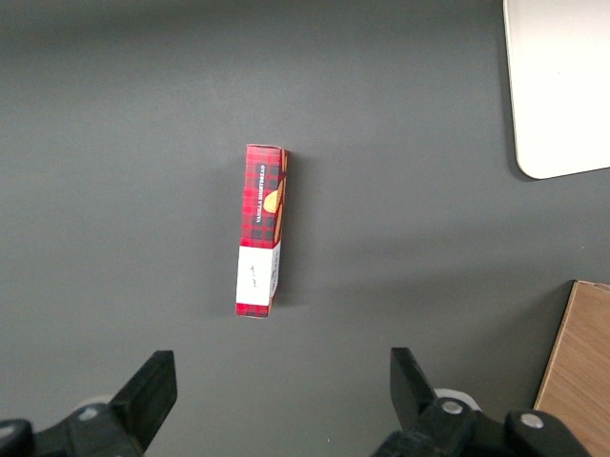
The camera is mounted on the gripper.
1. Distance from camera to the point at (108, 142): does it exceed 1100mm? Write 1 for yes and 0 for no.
0
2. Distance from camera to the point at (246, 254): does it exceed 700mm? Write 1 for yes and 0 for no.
0
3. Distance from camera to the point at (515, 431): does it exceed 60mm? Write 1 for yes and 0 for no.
1
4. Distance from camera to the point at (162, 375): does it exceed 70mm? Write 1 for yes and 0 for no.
1
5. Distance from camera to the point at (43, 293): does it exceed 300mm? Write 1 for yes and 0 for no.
1
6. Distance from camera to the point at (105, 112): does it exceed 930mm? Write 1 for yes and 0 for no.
0
